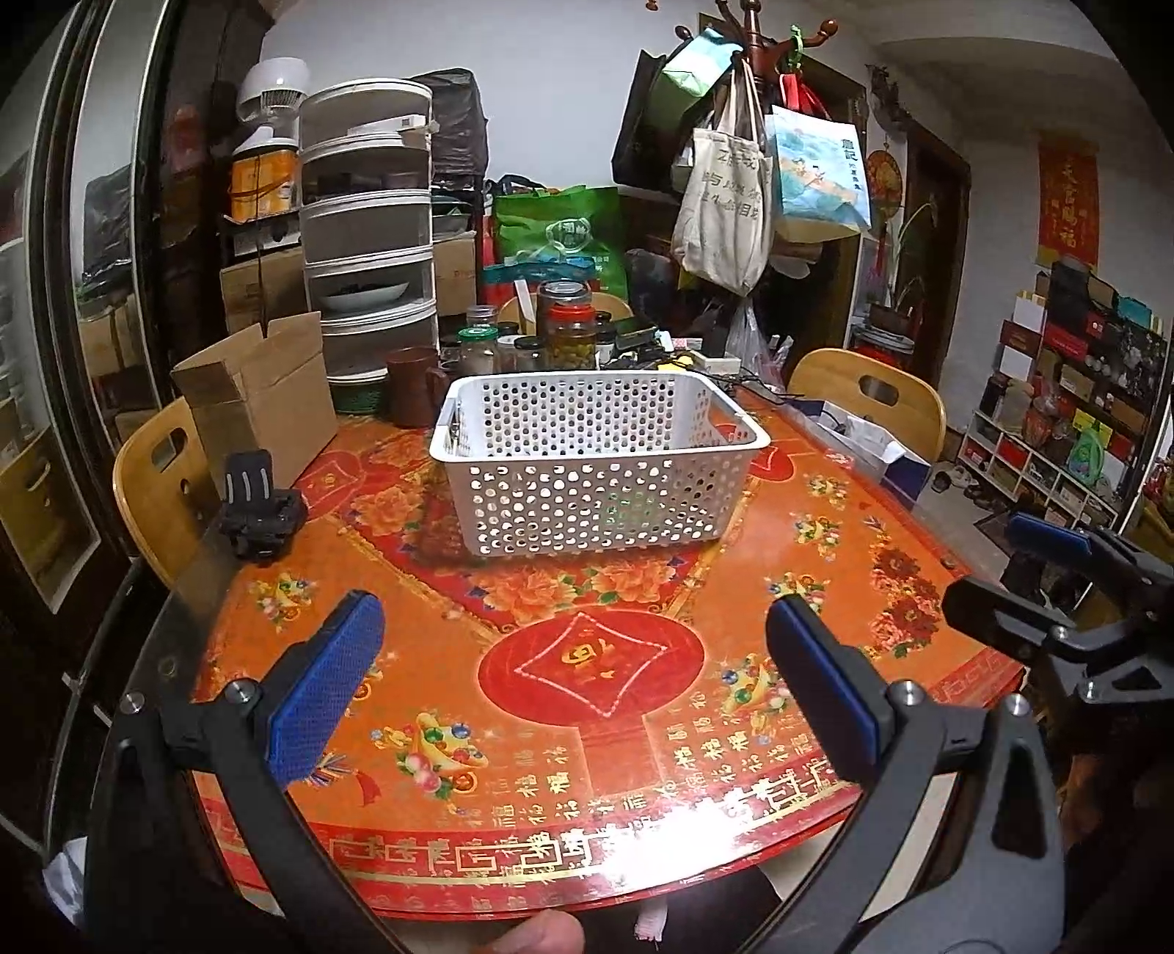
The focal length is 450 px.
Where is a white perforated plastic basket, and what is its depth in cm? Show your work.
Position in the image: (599, 470)
Opposite edges: (443, 469), (758, 451)
Apparent span = sqrt((758 - 443)**2 + (469 - 451)**2) = 316 px
Physical span ~ 27.7 cm
Depth = focal length * physical span / apparent span = 450 * 27.7 / 316 = 39.4 cm
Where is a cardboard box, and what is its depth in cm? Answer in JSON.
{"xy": [257, 396], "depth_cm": 44.0}
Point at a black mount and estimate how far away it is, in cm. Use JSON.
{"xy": [261, 514], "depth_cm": 40.1}
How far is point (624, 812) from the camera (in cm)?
22.6
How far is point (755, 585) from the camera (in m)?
0.406
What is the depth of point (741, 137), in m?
0.827
